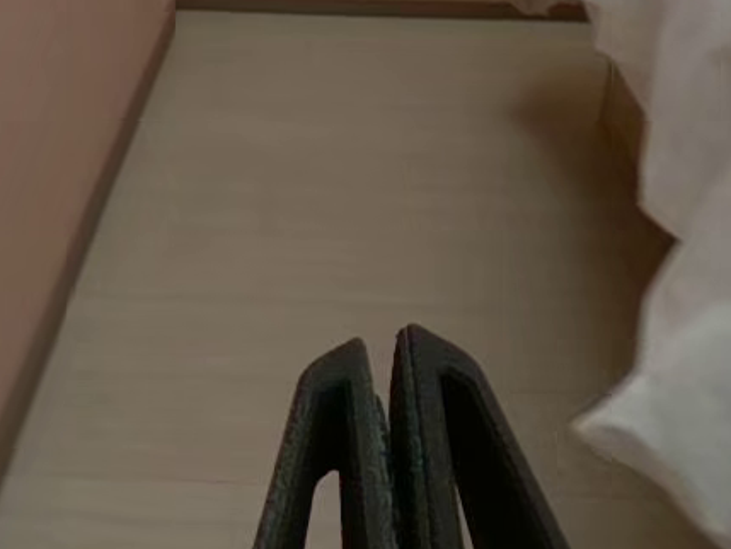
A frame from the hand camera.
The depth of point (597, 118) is 2.30 m.
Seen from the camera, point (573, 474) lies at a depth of 1.26 m.
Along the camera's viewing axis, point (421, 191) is 1.94 m out.
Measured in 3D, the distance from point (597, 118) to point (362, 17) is 0.77 m.
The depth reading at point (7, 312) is 1.22 m.
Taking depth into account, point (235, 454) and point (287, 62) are 1.42 m apart.
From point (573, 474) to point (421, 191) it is 0.78 m.
